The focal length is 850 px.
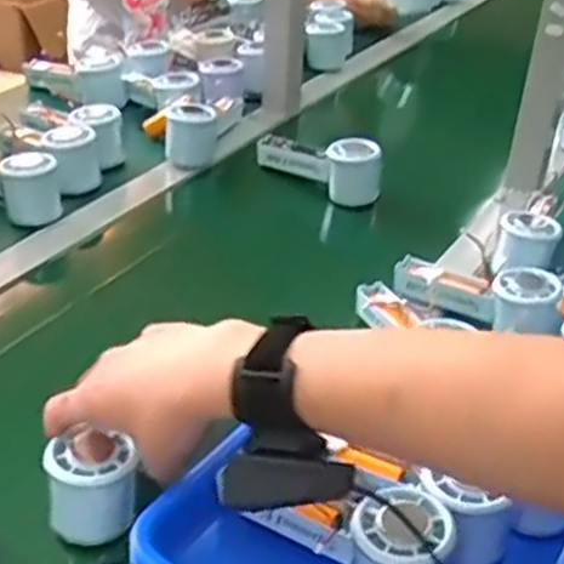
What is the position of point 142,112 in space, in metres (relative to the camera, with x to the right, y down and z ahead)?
(-0.183, -0.223, 1.113)

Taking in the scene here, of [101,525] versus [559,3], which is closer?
[101,525]

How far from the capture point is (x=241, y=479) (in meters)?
0.448

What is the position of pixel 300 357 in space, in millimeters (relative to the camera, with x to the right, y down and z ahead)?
(9, 37, 423)

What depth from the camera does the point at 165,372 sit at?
48.0 centimetres

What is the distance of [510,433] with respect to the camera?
366mm

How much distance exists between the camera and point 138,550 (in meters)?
0.496

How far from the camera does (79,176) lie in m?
0.915

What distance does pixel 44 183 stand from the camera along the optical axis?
0.855m

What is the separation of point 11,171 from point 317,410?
1.773 feet

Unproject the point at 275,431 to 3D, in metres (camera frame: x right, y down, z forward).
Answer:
(-0.003, 0.077, 0.441)

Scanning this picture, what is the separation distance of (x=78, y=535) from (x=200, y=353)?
172mm

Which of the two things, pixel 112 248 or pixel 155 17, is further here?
pixel 155 17

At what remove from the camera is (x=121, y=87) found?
1.115 metres

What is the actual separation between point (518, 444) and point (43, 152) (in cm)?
64.1

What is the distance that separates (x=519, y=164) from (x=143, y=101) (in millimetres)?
495

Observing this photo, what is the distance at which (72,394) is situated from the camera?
523 mm

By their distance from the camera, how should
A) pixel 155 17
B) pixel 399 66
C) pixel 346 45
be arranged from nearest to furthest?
pixel 155 17
pixel 346 45
pixel 399 66

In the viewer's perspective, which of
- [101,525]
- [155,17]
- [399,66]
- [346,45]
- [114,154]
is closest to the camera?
[101,525]

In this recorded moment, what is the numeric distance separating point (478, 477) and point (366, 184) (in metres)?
0.575

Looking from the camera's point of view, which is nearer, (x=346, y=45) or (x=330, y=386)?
(x=330, y=386)

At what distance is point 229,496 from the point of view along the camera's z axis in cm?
45.0

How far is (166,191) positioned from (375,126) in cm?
119.9
